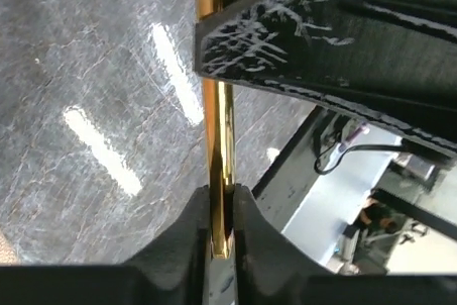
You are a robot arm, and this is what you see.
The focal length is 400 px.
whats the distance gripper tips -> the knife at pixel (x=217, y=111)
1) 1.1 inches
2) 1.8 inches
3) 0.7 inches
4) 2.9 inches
2)
